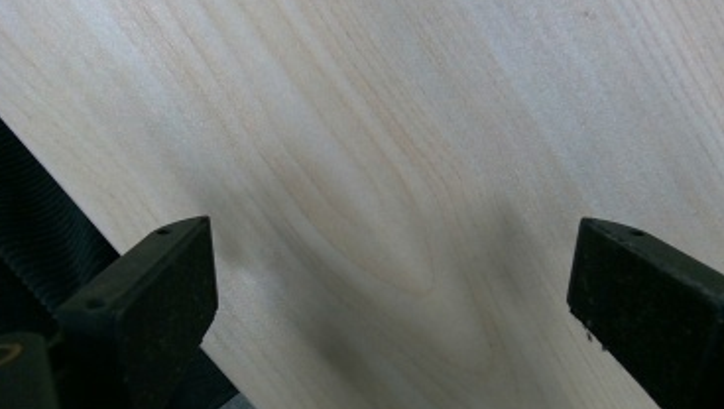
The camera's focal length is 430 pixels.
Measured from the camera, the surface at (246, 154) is 11.0 cm away.
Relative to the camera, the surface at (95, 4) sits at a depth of 10.2 cm.
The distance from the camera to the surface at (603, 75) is 10.7 cm.
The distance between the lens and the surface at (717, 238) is 11.6 cm.
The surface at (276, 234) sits 11.4 cm from the camera.
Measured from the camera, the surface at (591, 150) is 11.1 cm away.
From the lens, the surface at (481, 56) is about 10.5 cm away.
